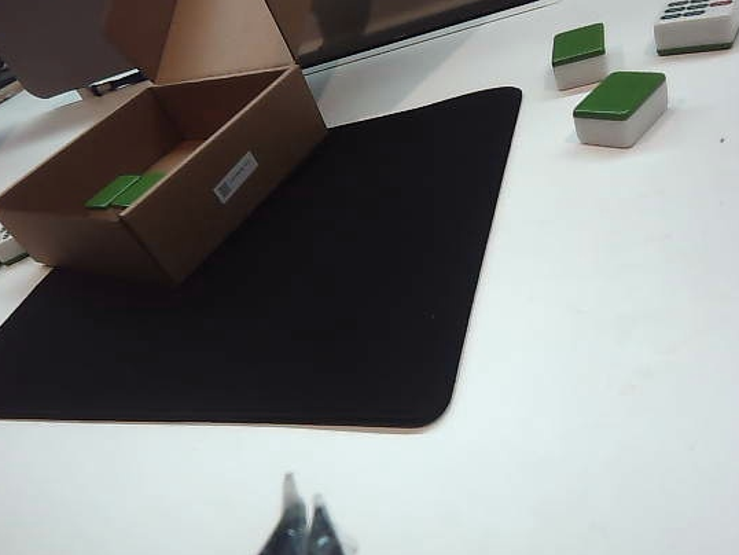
dist the surface at (291, 514) to the black mat near (316, 275) = 149 millimetres
dist the surface at (99, 43) to the surface at (24, 535) = 752 millimetres
dist the surface at (212, 443) to the surface at (519, 353) = 147 millimetres
dist the surface at (492, 136) to the surface at (677, 345) = 207 millimetres
distance from camera to the surface at (24, 535) = 293 millimetres
the surface at (492, 136) camera depth = 406 millimetres
the black mat near (316, 275) distance to camera = 361 millimetres
depth at the surface at (677, 345) = 239 millimetres
